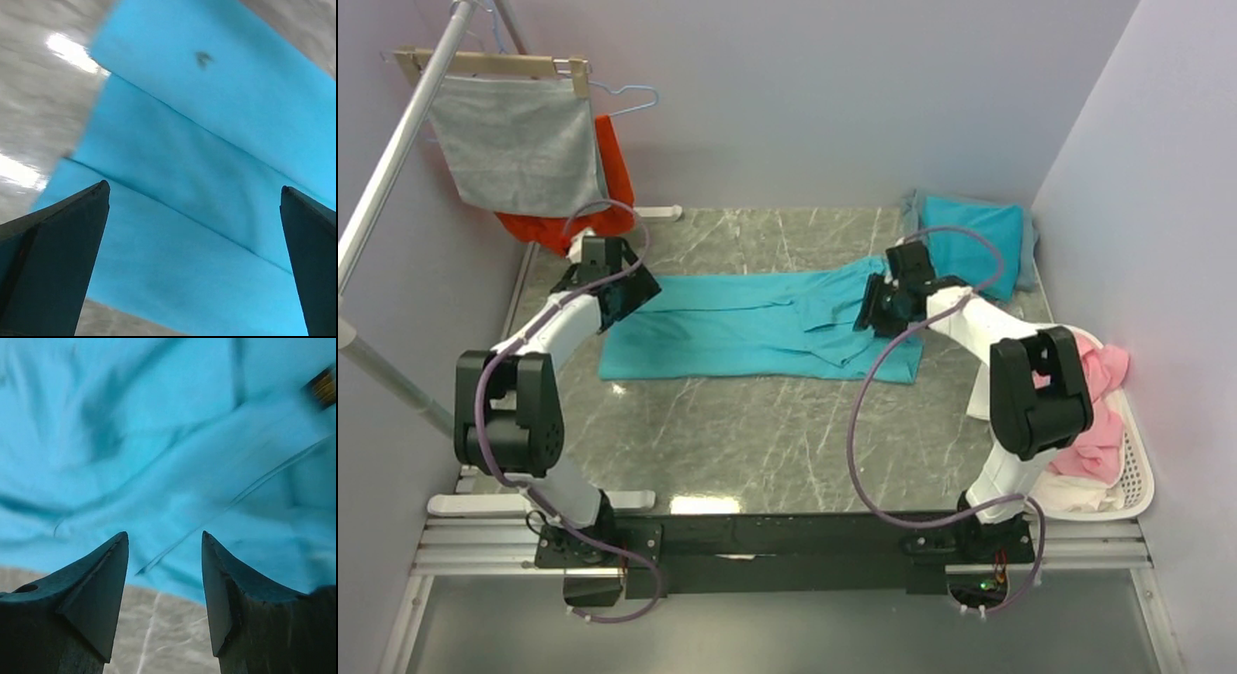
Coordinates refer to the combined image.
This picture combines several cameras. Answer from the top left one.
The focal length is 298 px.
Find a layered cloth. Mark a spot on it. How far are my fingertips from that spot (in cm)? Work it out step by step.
Where the fingertips would meet: pixel (194, 191), depth ≈ 14.9 cm
Layered cloth: pixel (268, 101), depth ≈ 23.7 cm
Forward = object depth - fingertip depth = 23.7 - 14.9 = 8.8 cm
Right of the fingertips ≈ 5.6 cm
Down from the fingertips ≈ -6.1 cm
Total distance = √(forward² + right² + down²) = √(8.8² + 5.6² + (-6.1)²) = 12.1 cm
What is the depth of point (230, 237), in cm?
24.9
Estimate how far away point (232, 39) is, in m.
0.221
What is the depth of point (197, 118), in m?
0.224
